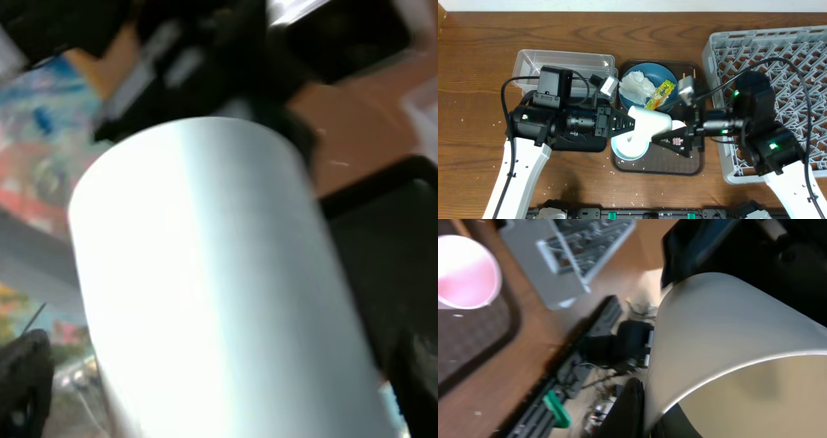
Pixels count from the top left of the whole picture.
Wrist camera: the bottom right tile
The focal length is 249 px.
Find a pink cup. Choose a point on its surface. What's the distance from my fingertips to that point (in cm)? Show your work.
Where the fingertips would meet: at (640, 390), depth: about 9.5 cm
Pink cup: at (453, 272), depth: about 28.4 cm
Ahead = object depth - fingertip depth = 28.4 - 9.5 = 18.9 cm
Right of the fingertips: about -21.8 cm
Down from the fingertips: about -6.9 cm
Total distance = sqrt(ahead^2 + right^2 + down^2) = sqrt(18.9^2 + (-21.8)^2 + (-6.9)^2) = 29.7 cm
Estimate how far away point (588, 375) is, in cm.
50.9
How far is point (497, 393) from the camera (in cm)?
35.6
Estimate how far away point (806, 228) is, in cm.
14.8
